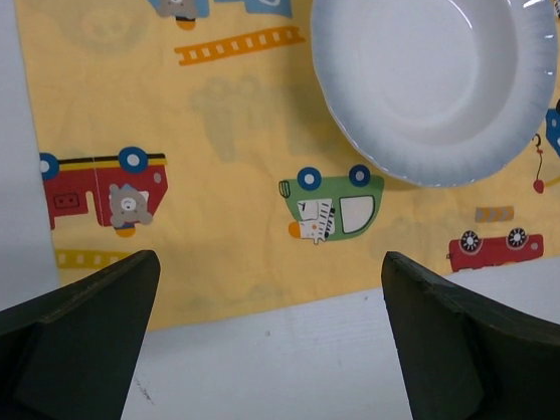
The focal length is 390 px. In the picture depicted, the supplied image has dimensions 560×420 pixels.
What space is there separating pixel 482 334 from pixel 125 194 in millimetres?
238

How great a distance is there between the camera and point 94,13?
252mm

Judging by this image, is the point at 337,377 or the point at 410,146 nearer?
the point at 410,146

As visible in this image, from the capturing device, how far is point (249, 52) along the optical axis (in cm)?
28.0

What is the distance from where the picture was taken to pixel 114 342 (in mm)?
112

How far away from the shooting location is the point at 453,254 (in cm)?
33.5

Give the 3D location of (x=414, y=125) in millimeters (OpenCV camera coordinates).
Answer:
(105, -66, 305)

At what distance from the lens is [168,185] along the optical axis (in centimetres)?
27.0

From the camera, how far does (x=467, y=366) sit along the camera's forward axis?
0.08 meters

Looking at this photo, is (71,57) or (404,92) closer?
(71,57)

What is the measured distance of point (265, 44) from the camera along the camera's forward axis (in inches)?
11.11

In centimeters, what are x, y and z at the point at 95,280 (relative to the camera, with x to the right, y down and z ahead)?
(-5.2, 2.0, 11.0)

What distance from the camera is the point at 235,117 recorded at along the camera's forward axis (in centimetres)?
28.0

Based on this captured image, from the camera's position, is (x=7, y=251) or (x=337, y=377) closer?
(x=7, y=251)

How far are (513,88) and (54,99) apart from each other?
13.18 inches

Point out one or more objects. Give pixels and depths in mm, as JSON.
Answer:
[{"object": "plate", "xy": [431, 70], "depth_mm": 309}]

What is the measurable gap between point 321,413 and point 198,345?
117 millimetres

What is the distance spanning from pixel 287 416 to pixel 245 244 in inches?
5.55
